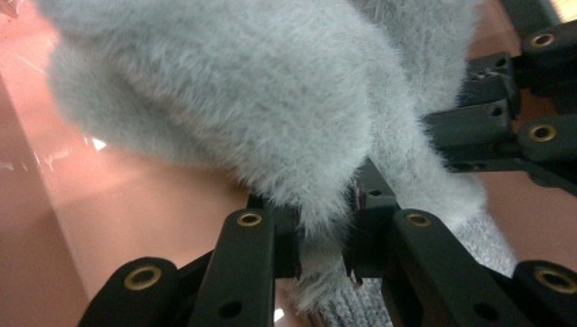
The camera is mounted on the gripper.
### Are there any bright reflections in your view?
Yes, a few small bright glints show on the shiny surface.

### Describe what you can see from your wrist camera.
A fluffy grey fabric item with a ribbed knit part lies in front of me on a smooth, shiny, pinkish-orange surface. Black jointed gripper parts with brass-coloured rings reach in from the bottom and right, up against the fabric.

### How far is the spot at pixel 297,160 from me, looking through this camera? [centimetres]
8.3 centimetres

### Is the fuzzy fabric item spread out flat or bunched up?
It is bunched up in loose folds.

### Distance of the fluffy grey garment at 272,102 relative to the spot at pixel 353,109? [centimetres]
2.6 centimetres

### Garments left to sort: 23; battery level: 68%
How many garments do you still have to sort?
I still have 23 garments to sort.

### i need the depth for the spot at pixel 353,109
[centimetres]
9.1 centimetres

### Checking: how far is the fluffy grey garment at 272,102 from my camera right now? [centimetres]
8.1 centimetres

